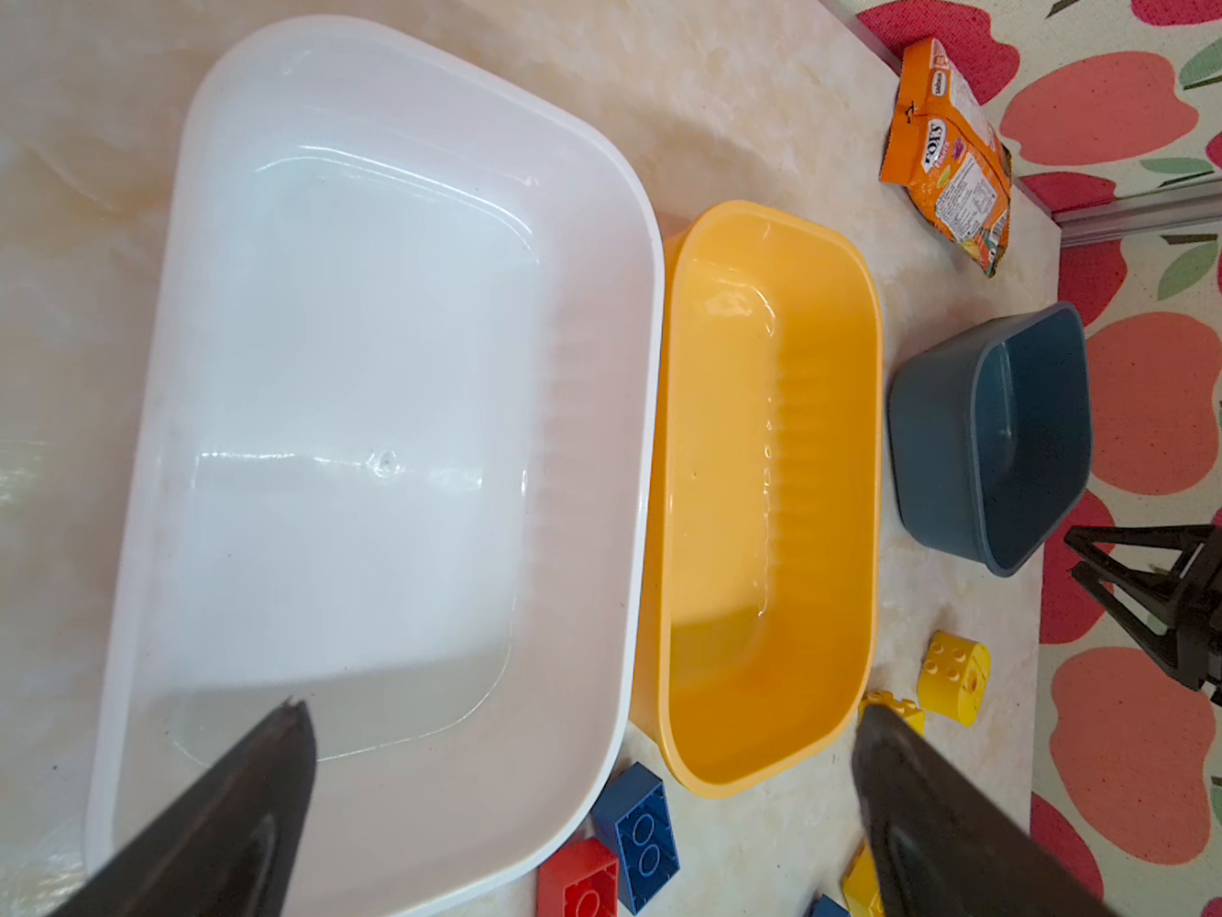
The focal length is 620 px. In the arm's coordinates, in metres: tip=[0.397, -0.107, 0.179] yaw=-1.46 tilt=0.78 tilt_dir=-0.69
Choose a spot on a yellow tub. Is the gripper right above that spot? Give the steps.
Yellow tub: at (756, 609)
Where the gripper would land: (315, 549)
Error right in the image ≈ 0.248 m
Error up in the image ≈ -0.064 m
Image right, in the arm's axes = (cos(yaw), sin(yaw)) = (cos(-1.46), sin(-1.46)) = (0.111, -0.994)
Image up, in the arm's axes = (-sin(yaw), cos(yaw)) = (0.994, 0.111)
Move = error right · image right + error up · image up = 0.248 · (0.111, -0.994) + (-0.064) · (0.994, 0.111) = (-0.036, -0.254) m
Target = tip + move = (0.397, -0.107) + (-0.036, -0.254) = (0.361, -0.361) m
Length of the move = √((-0.036)² + (-0.254)²) = 0.257 m
Lined up (within 0.02 m)? 0.257 ≥ 0.02, so no
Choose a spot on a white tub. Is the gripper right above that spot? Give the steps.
White tub: at (384, 524)
Where the gripper would land: (315, 549)
Error right in the image ≈ 0.026 m
Error up in the image ≈ 0.006 m
Image right, in the arm's axes = (cos(yaw), sin(yaw)) = (cos(-1.46), sin(-1.46)) = (0.111, -0.994)
Image up, in the arm's axes = (-sin(yaw), cos(yaw)) = (0.994, 0.111)
Move = error right · image right + error up · image up = 0.026 · (0.111, -0.994) + 0.006 · (0.994, 0.111) = (0.009, -0.025) m
Target = tip + move = (0.397, -0.107) + (0.009, -0.025) = (0.406, -0.132) m
Length of the move = √(0.009² + (-0.025)²) = 0.027 m
Lined up (within 0.02 m)? 0.027 ≥ 0.02, so no
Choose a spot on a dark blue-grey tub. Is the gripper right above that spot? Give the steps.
Dark blue-grey tub: at (976, 487)
Where the gripper would land: (315, 549)
Error right in the image ≈ 0.419 m
Error up in the image ≈ -0.003 m
Image right, in the arm's axes = (cos(yaw), sin(yaw)) = (cos(-1.46), sin(-1.46)) = (0.111, -0.994)
Image up, in the arm's axes = (-sin(yaw), cos(yaw)) = (0.994, 0.111)
Move = error right · image right + error up · image up = 0.419 · (0.111, -0.994) + (-0.003) · (0.994, 0.111) = (0.044, -0.417) m
Target = tip + move = (0.397, -0.107) + (0.044, -0.417) = (0.441, -0.524) m
Length of the move = √(0.044² + (-0.417)²) = 0.419 m
Lined up (within 0.02 m)? 0.419 ≥ 0.02, so no
